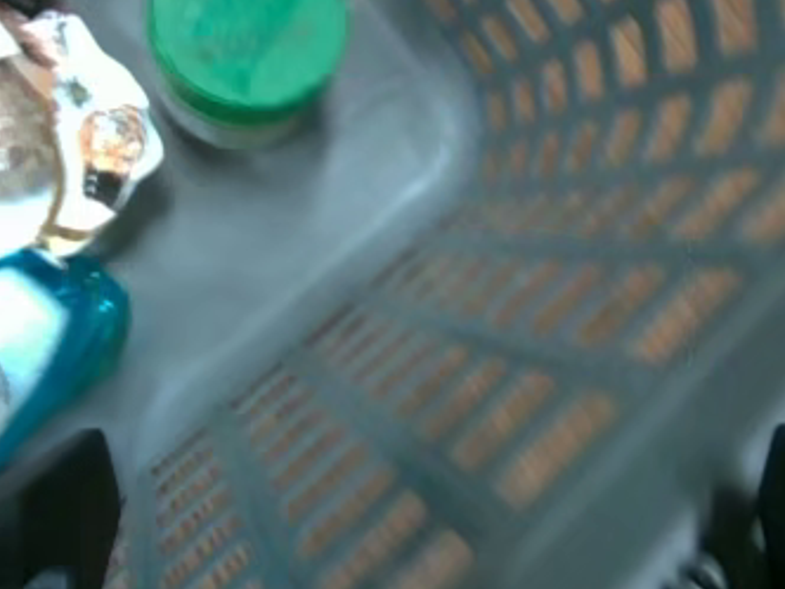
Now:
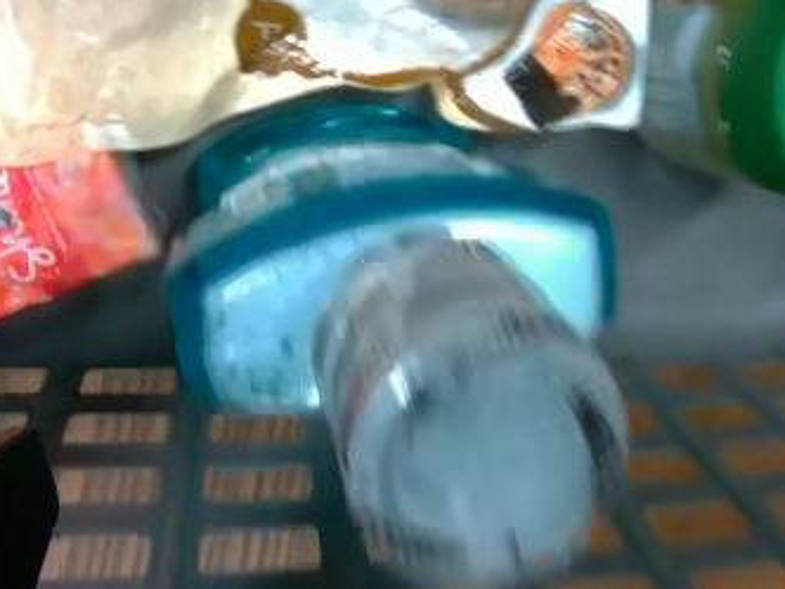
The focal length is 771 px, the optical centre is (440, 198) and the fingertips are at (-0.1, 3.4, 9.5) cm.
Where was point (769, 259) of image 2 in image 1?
[406, 138]
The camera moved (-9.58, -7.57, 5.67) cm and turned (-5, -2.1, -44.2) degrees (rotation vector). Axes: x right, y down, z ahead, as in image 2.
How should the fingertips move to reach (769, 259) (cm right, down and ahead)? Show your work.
In image 1: (406, 138)
Lens distortion: small
With the camera's turn undone = (406, 138) rotated by (5, 2.1, 44.2) degrees = (508, 80)
Shift in x = 508 - 769 = -261 px
Pixels from centre = 508 - 440 = 68 px
Depth = (focal length · move right - pixels from centre · move ahead) / shift = (771 · (-9.58) - 68 · 5.67) / (-261) = (-7386.18 - 385.56) / (-261) = -7771.74 / (-261) = 29.8 cm
Right of the camera = (x - centre x) · depth / focal length = (769 - 440) · 29.8 / 771 = 12.7 cm
Down from the camera = (y - centre y) · depth / focal length = (259 - 198) · 29.8 / 771 = 2.4 cm
From the fingertips = (right, down, depth) - fingertips = (12.7, 2.4, 29.8) - (-0.1, 3.4, 9.5) = (12.8, -1.0, 20.3) cm
Between the fingers? no
